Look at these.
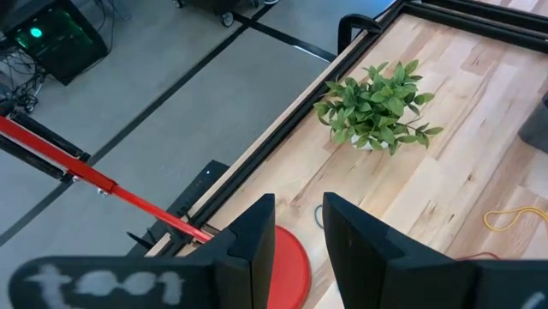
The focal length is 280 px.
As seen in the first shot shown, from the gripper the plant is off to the right.
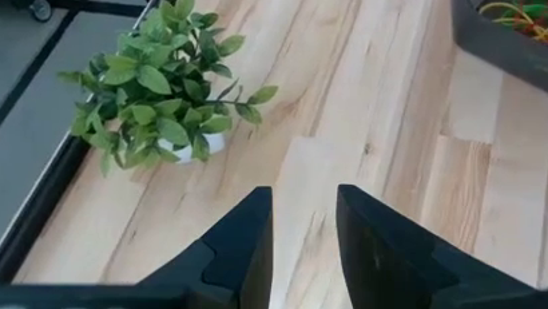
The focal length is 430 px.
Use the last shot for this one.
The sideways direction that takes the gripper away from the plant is right.
